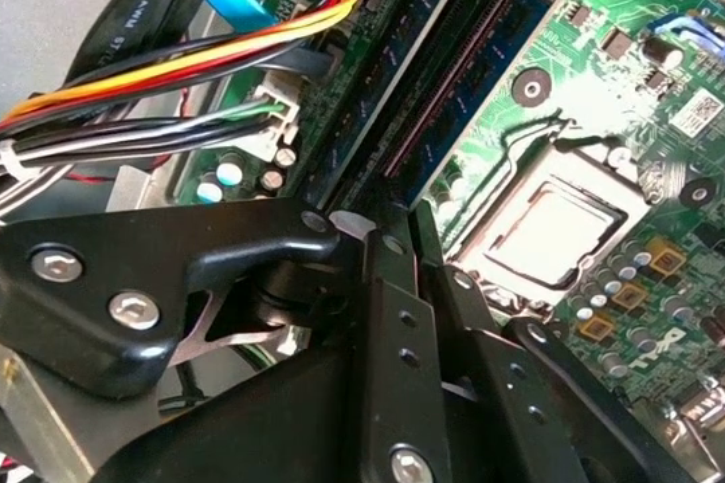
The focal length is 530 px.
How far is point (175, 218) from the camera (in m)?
0.10
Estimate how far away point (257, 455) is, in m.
0.07
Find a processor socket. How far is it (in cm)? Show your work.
Position in the image: (553, 224)
Edges: (501, 286), (605, 166)
Apparent size = sqrt((605 - 501)^2 + (286 - 166)^2) = 159 px
Physical size ≈ 5.4 cm
Distance = focal length * physical size / apparent size = 530 * 5.4 / 159 = 18.0 cm
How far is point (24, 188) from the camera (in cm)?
11.9
